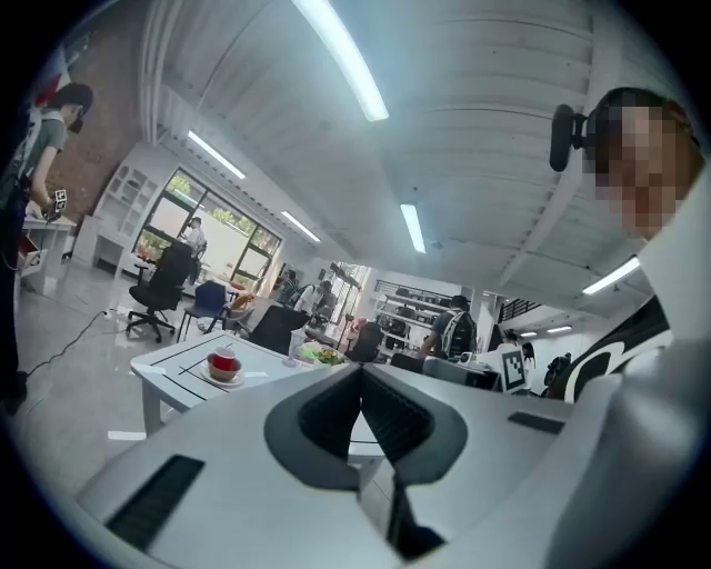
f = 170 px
The actual distance between the spot at 473,248 and the red cup at 223,362 is close to 3.3 m.
Straight-line distance, the spot at 220,191 to the spot at 246,386: 4.7 m.
Measured from the camera, the spot at 220,191 is 3.0 m away.
In this photo, of the spot at 246,386 and the spot at 289,247, the one closer to the camera is the spot at 246,386.
The red cup at 223,362 appears at a camera distance of 0.4 m.
From where the picture was taken, the spot at 473,248 is about 2.5 m away.
Judging by eye, the spot at 296,243 is 5.0 m from the camera.
Of the spot at 482,225 and the spot at 261,236, the camera is farther from the spot at 261,236.
